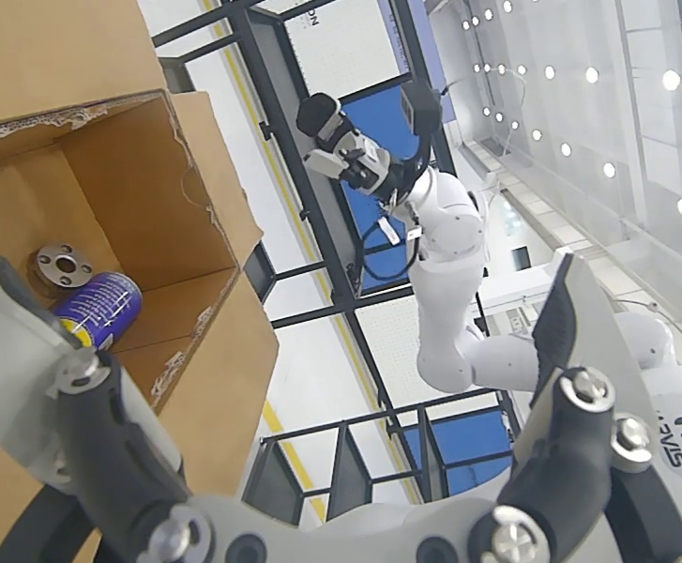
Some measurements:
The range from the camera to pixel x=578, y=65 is 5.172m.
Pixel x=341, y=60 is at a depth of 2.905m.
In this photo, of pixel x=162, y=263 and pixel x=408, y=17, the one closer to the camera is pixel x=162, y=263.
